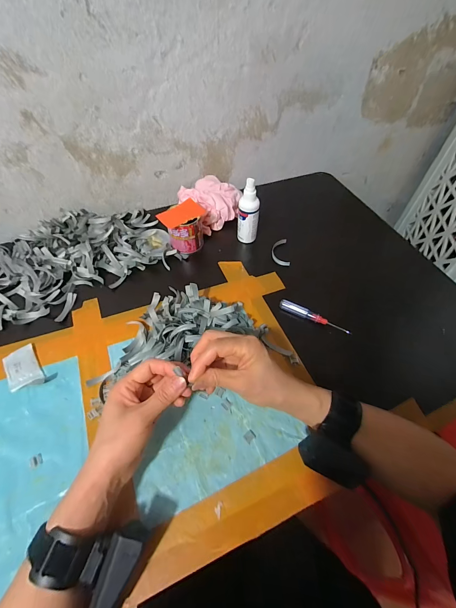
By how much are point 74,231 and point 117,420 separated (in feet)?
1.268

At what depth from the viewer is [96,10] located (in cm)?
36.7

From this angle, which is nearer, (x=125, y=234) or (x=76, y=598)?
(x=76, y=598)

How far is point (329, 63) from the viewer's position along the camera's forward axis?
0.533 metres

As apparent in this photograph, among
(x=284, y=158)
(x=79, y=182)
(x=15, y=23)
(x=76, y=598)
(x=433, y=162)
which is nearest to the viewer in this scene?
(x=76, y=598)

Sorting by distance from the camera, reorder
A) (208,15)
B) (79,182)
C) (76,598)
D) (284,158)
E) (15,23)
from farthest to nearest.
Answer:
(284,158)
(79,182)
(208,15)
(15,23)
(76,598)

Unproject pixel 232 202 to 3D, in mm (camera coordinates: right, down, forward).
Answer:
(11, -213, 566)

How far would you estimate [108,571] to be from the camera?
249 millimetres

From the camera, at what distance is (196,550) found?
29.7 centimetres

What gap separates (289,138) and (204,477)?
2.211 ft

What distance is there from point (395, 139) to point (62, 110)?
2.641ft

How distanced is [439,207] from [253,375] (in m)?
0.752

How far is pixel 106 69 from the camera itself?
0.416 meters

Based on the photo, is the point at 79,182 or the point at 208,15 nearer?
the point at 208,15

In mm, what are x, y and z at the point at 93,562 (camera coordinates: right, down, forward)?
(-118, 227, 253)

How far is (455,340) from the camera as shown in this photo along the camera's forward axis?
53.8 centimetres

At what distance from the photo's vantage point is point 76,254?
50.6cm

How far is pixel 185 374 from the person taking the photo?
30.6 cm

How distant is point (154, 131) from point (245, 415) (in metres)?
0.516

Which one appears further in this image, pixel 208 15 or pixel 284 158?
pixel 284 158

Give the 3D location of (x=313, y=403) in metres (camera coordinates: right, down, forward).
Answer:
(0.098, 0.113, 0.314)

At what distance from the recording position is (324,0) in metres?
0.446

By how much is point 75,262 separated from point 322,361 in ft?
1.536
